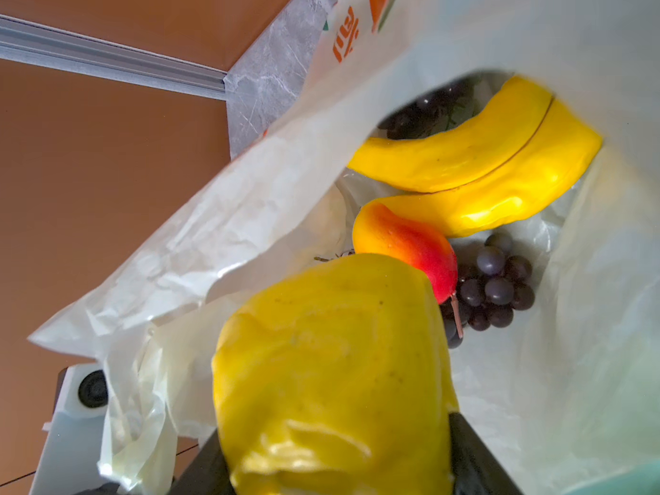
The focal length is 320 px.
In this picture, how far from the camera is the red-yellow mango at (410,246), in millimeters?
It's about 200 millimeters away.
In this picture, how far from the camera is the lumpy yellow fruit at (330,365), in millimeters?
It's about 74 millimeters away.
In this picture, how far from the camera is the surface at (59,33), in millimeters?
It's about 530 millimeters away.
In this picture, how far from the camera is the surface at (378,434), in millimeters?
It's about 68 millimeters away.
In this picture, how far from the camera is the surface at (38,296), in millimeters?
It's about 546 millimeters away.
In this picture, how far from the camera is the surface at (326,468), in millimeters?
It's about 68 millimeters away.
